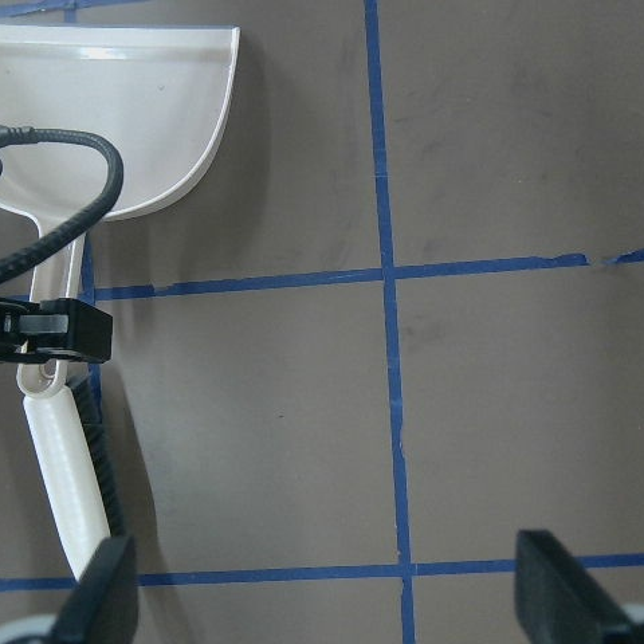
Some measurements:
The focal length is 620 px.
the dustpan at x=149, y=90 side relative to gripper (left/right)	left
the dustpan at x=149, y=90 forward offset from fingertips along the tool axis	14 inches
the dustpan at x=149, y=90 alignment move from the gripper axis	left 5 inches / up 8 inches
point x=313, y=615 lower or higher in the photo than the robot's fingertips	lower
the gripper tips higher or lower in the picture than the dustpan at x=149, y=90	lower
